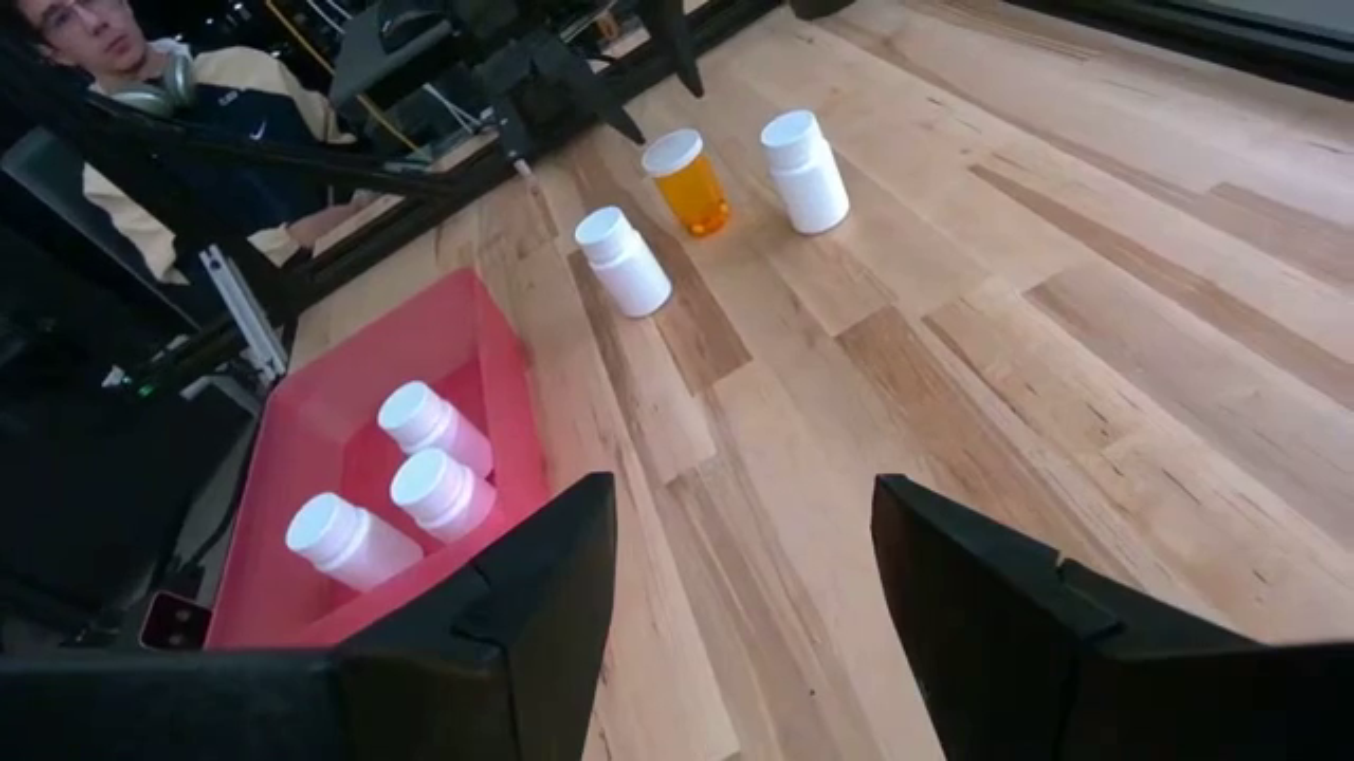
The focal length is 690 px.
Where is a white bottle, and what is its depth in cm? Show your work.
Position in the image: (800, 159)
Edges: (781, 114), (828, 228)
Apparent size = √((828 - 781)² + (228 - 114)²) = 123 px
True size ≈ 7.8 cm
Depth = focal length · true size / apparent size = 690 · 7.8 / 123 = 43.8 cm
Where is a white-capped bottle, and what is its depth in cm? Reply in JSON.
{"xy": [426, 423], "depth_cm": 40.7}
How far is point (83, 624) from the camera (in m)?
2.026
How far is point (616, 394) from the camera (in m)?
0.447
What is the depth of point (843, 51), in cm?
60.6
